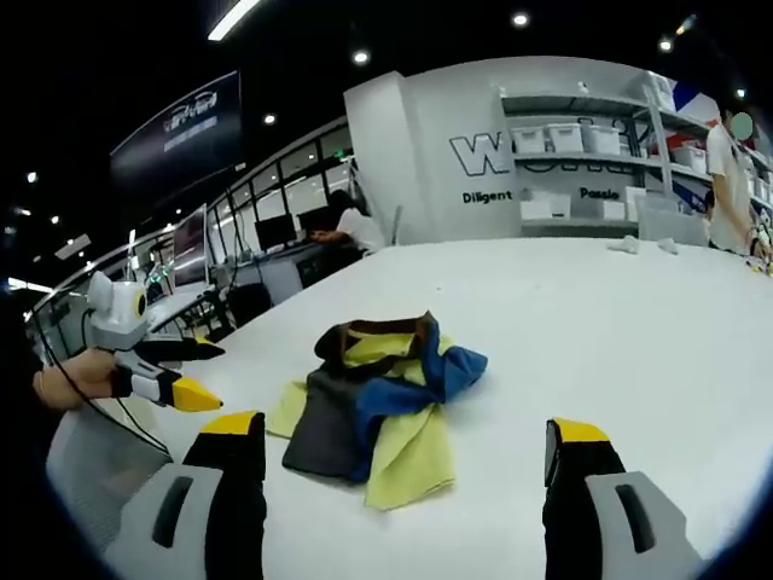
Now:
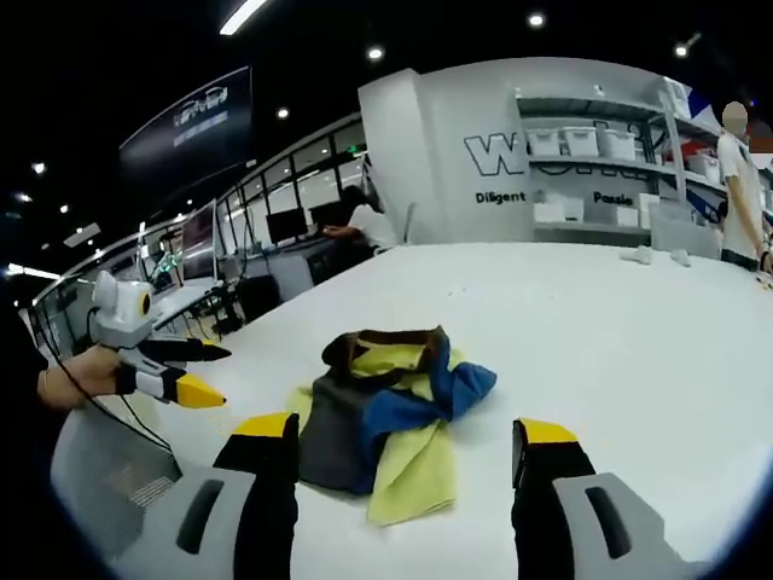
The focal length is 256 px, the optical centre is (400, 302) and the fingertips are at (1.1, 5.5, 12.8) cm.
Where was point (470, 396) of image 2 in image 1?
[462, 377]
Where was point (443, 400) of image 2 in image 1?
[436, 383]
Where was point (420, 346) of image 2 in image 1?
[410, 334]
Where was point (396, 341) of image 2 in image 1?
[387, 331]
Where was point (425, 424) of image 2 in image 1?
[419, 409]
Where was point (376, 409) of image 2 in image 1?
[370, 396]
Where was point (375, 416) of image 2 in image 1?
[369, 403]
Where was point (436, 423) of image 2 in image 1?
[430, 407]
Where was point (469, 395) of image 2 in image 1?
[460, 376]
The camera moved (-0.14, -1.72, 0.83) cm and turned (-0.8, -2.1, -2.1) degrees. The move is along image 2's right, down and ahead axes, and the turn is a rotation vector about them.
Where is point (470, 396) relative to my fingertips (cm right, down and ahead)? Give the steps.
Same point in image 1: (462, 377)
Lens distortion: too large to triangulate
Estimated depth ≈ 22.3 cm
Right of the camera ≈ 6.6 cm
Down from the camera ≈ 8.8 cm
From the fingertips = (right, down, depth) − fingertips = (6.6, 8.8, 22.3) − (1.1, 5.5, 12.8) = (5.5, 3.3, 9.5) cm
Is that point where the fingertips would close? no
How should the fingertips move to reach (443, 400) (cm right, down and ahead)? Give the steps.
Same point in image 1: (436, 383)
Lens distortion: too large to triangulate
Estimated depth ≈ 23.7 cm
Right of the camera ≈ 4.2 cm
Down from the camera ≈ 9.6 cm
From the fingertips = (right, down, depth) − fingertips = (4.2, 9.6, 23.7) − (1.1, 5.5, 12.8) = (3.1, 4.1, 10.9) cm
Is that point where the fingertips would close? no
